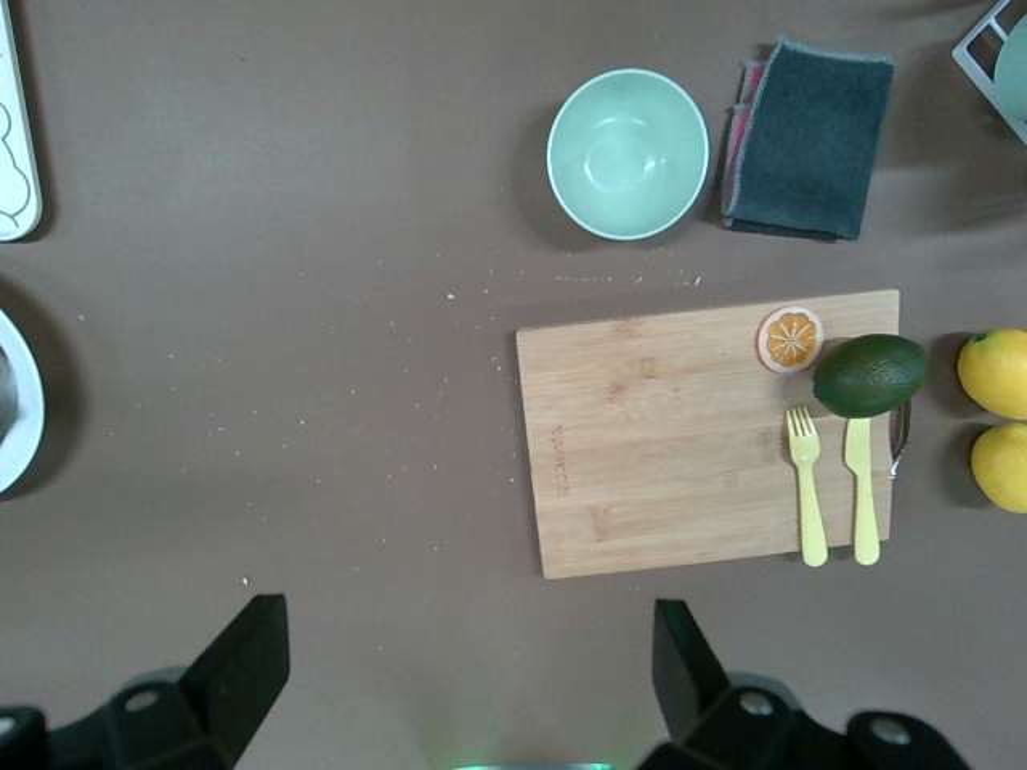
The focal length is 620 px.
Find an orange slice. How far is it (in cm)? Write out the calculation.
Location: (790, 337)
Opposite edges: (756, 340), (822, 340)
Size in the image = 822 − 756 = 66 px
Physical size ≈ 5.7 cm
Distance = focal length × physical size / size in the image = 620 × 5.7 / 66 = 53.5 cm
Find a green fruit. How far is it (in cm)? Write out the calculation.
Location: (872, 372)
Opposite edges: (870, 334), (870, 416)
Size in the image = 416 − 334 = 82 px
Physical size ≈ 6.5 cm
Distance = focal length × physical size / size in the image = 620 × 6.5 / 82 = 49.1 cm
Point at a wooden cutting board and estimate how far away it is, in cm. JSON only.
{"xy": [653, 413], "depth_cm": 54.5}
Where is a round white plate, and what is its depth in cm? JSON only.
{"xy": [20, 441], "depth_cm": 52.7}
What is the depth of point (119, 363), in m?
0.542
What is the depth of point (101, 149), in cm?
50.0
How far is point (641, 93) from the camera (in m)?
0.462
